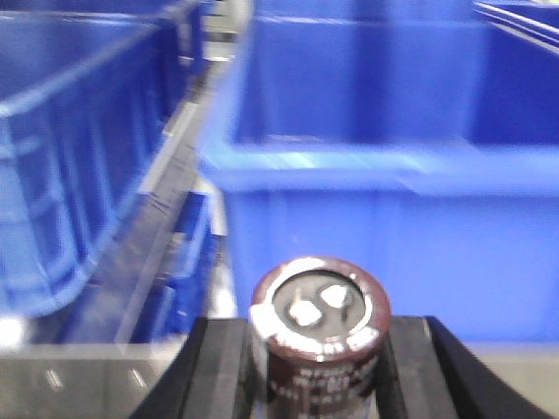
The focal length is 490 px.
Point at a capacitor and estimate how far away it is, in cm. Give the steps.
Position in the image: (320, 312)
Edge pixels: (253, 344), (373, 372)
Apparent span = √((373 - 253)² + (372 - 344)²) = 123 px
Real span ≈ 2.4 cm
Distance = focal length × real span / apparent span = 490 × 2.4 / 123 = 9.6 cm
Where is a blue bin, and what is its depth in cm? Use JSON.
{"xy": [475, 245], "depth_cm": 31.1}
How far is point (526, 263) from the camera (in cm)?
32.3
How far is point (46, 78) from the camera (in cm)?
69.2
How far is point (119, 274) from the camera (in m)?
0.46
